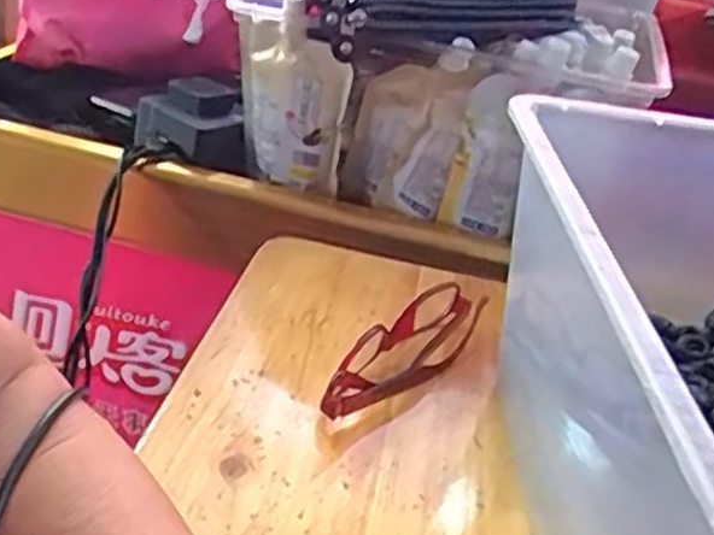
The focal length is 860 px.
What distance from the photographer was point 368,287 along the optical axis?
1.691 feet

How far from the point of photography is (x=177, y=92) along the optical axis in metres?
0.654

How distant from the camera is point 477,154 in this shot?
57.9cm

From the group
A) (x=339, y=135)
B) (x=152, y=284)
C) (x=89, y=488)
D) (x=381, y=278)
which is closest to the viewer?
(x=89, y=488)

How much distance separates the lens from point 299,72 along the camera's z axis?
59.0 centimetres

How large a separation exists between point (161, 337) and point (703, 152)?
0.450 meters

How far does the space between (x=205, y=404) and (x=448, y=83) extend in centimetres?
28.7

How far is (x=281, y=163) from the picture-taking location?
623mm

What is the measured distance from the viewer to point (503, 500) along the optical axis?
37.3cm

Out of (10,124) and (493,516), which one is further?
(10,124)

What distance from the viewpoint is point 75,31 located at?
74.4cm

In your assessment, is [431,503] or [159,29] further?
[159,29]

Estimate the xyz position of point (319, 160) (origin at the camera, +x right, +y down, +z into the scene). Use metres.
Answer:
(-0.027, -0.077, 0.614)

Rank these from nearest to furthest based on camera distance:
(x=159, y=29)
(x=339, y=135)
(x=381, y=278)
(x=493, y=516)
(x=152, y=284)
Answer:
(x=493, y=516), (x=381, y=278), (x=339, y=135), (x=152, y=284), (x=159, y=29)

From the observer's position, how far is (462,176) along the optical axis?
1.941 feet

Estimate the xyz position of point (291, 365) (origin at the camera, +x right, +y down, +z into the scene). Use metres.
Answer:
(-0.034, 0.050, 0.438)

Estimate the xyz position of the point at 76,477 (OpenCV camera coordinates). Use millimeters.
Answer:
(-86, 64, 258)

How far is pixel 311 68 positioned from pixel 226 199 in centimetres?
11.2

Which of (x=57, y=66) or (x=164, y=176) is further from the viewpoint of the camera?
(x=57, y=66)

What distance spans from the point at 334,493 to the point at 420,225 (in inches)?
11.22

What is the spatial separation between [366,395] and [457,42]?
0.837ft

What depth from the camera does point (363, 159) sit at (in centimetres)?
62.9

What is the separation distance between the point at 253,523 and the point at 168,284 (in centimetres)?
36.4
